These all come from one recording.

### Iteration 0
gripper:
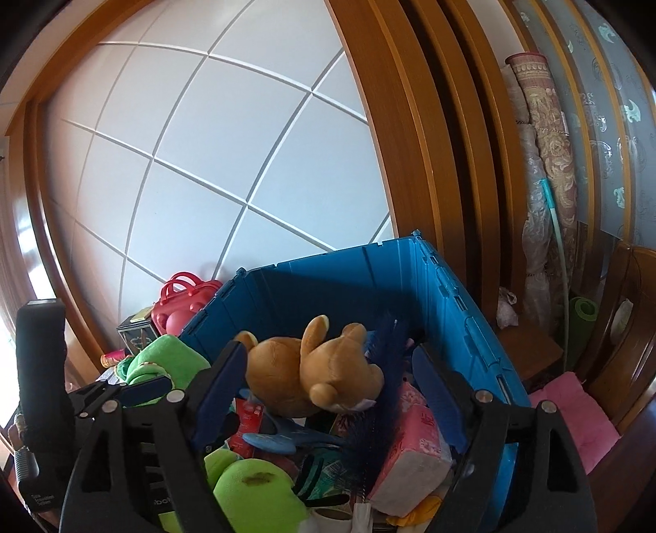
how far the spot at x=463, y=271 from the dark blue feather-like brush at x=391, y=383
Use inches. Around 21.9 inches.

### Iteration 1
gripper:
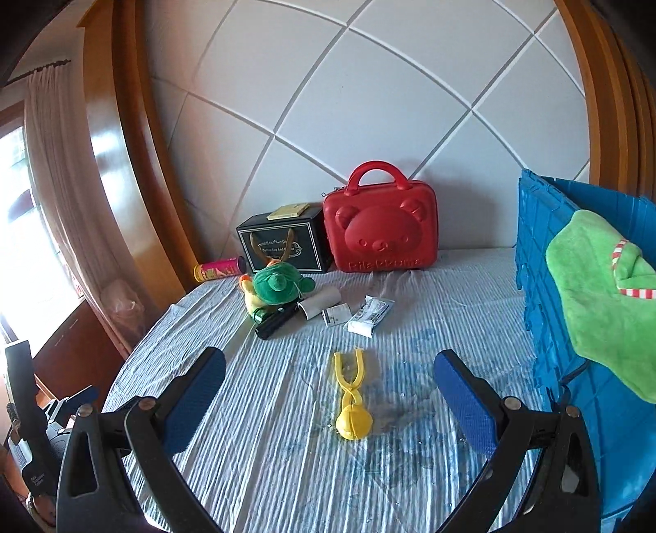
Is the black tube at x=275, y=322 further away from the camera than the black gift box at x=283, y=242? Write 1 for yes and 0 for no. 0
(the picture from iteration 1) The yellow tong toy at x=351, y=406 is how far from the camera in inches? The depth is 14.3 inches.
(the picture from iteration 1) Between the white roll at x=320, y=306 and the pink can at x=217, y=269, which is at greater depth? Farther: the pink can
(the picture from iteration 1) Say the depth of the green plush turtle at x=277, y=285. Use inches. The depth is 21.3 inches.
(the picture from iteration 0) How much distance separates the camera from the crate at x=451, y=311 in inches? It's about 10.1 inches away.
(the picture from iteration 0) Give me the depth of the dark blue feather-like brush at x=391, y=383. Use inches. The depth is 12.5 inches.
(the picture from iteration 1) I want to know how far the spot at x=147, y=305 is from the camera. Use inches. 50.4 inches, roughly.
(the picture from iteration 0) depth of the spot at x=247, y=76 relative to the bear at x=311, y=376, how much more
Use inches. Depth difference is 14.0 inches.
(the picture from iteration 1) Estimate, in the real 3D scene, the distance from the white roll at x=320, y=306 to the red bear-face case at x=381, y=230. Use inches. Straight line: 9.4 inches.
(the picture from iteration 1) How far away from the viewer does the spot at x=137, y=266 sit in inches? That's 38.9 inches.
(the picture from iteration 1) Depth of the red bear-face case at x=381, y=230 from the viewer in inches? Close to 23.8 inches.
